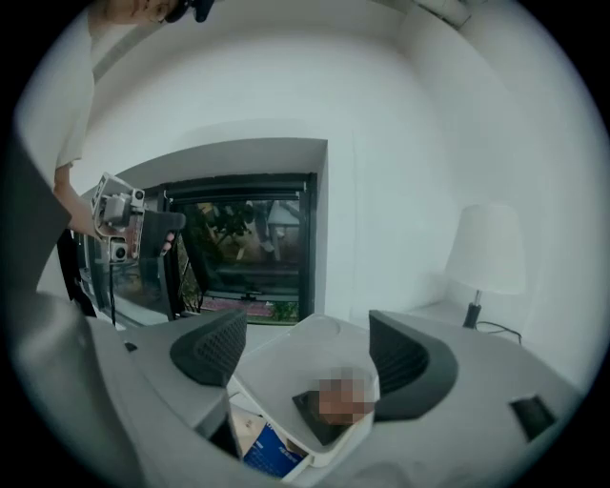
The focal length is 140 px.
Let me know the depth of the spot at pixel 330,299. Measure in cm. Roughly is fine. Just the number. 44
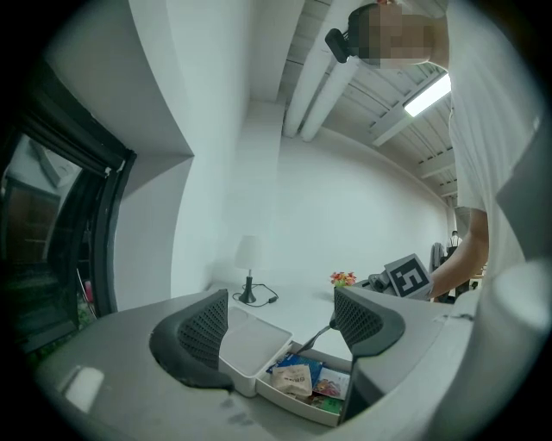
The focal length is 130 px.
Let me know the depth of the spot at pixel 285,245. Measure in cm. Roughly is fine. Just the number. 116
